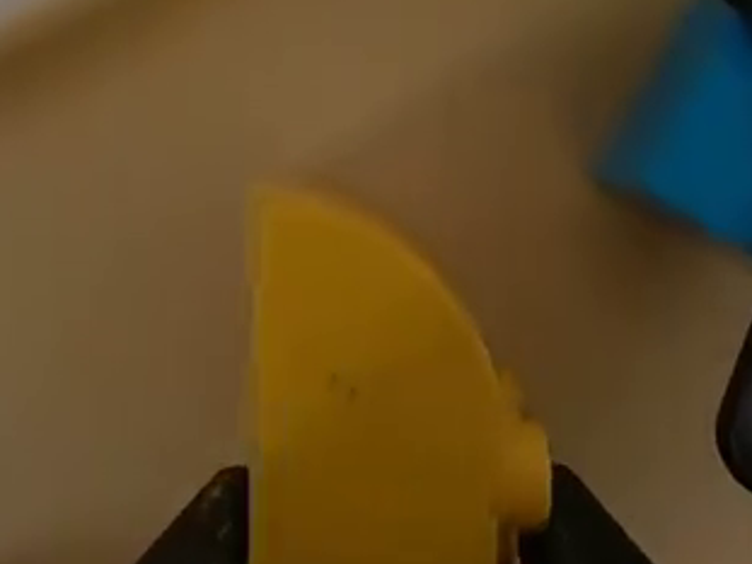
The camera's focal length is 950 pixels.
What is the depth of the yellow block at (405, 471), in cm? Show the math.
Actual size ≈ 2.5 cm
Opposite edges: (255, 470), (547, 473)
Size in pixels = √((547 − 255)² + (473 − 470)²) = 292 px
Depth = focal length × actual size ÷ size in pixels = 950 × 2.5 ÷ 292 = 8.1 cm
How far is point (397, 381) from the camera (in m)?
0.08
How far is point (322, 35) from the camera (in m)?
0.11
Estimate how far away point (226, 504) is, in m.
0.08
